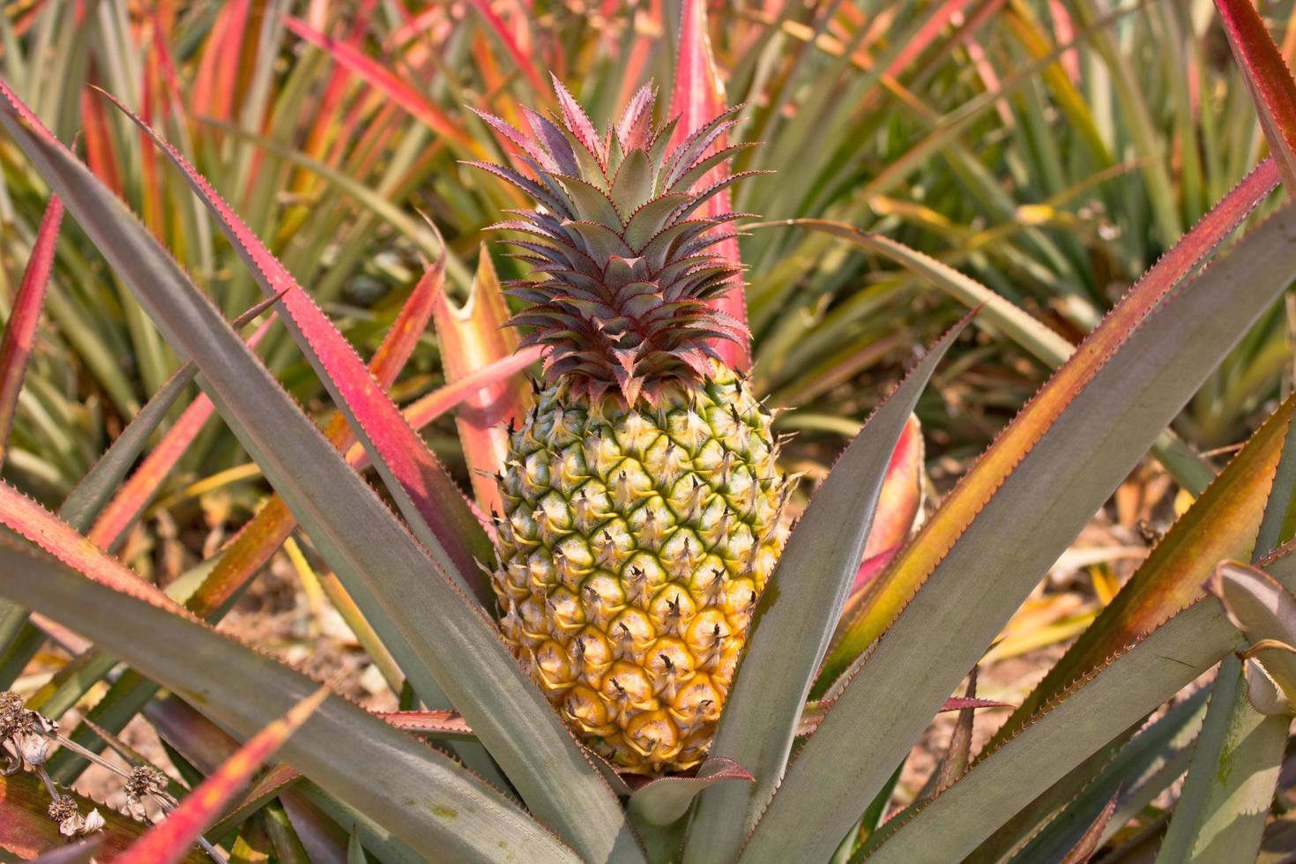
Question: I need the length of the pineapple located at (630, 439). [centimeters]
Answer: 27.8

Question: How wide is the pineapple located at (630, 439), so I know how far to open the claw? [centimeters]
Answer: 10.8

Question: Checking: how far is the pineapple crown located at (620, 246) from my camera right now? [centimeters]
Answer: 68.5

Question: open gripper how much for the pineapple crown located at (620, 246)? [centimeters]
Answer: 10.0

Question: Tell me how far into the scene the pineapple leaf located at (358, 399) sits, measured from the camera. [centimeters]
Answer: 72.4

